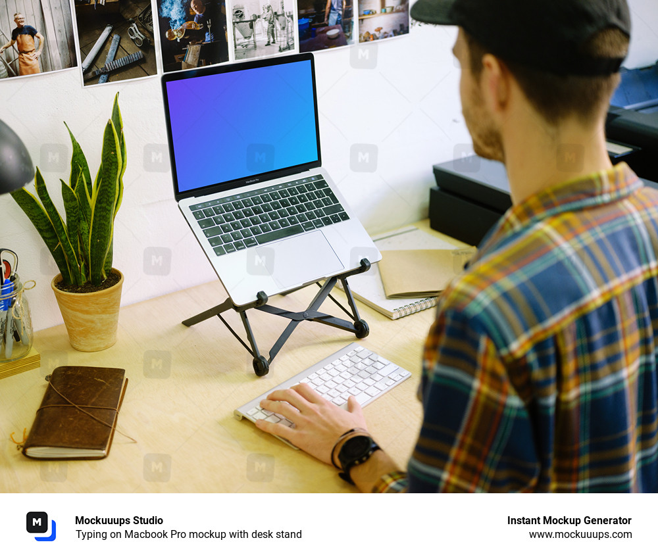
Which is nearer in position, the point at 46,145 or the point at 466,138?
the point at 46,145

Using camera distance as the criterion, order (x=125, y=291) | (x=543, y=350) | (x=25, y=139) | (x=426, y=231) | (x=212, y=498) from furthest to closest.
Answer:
(x=426, y=231), (x=125, y=291), (x=25, y=139), (x=212, y=498), (x=543, y=350)

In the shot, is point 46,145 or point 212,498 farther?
point 46,145

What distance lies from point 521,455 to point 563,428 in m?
0.06

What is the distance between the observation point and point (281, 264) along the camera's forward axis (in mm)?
1194

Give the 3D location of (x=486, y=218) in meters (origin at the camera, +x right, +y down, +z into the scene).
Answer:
(0.37, -0.15, 1.57)

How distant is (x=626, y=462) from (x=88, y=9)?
1082 millimetres

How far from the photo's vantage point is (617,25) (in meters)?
0.61

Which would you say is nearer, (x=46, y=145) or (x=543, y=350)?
(x=543, y=350)

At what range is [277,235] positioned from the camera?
3.98 feet

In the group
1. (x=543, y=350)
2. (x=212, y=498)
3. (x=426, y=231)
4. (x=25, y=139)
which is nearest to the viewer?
(x=543, y=350)

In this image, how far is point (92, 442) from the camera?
3.16 ft

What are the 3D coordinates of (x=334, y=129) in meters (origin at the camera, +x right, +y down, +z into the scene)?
(0.01, -0.35, 1.53)

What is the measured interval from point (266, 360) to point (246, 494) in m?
0.34

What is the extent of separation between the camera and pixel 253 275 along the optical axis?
3.84 feet

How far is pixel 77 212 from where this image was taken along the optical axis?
3.85 ft

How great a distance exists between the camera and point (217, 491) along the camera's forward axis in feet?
2.96

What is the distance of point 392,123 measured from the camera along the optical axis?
1.63 m

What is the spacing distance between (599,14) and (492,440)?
40 centimetres

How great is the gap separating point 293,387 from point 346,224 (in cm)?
37

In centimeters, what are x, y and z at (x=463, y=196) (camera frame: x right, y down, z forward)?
(34, -21, 165)

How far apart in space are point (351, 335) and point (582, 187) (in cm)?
71

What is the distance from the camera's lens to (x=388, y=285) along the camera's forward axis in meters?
1.39
